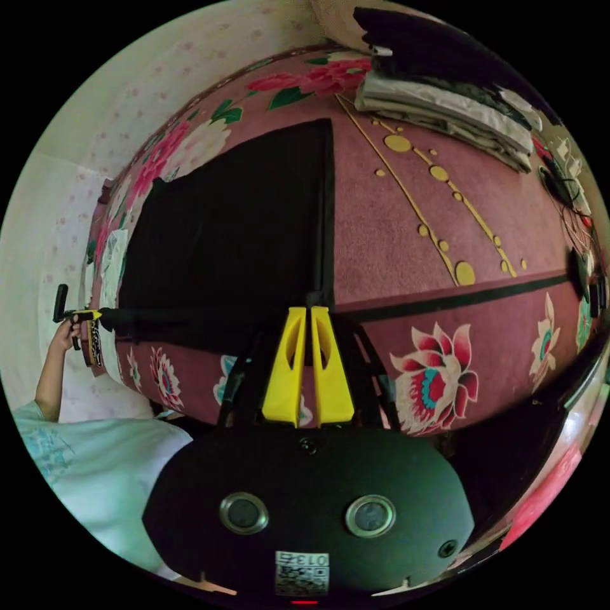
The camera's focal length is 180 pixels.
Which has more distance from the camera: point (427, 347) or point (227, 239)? point (227, 239)
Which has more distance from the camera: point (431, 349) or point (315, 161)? point (315, 161)
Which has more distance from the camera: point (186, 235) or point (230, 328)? point (186, 235)
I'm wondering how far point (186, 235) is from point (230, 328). about 27.3 centimeters
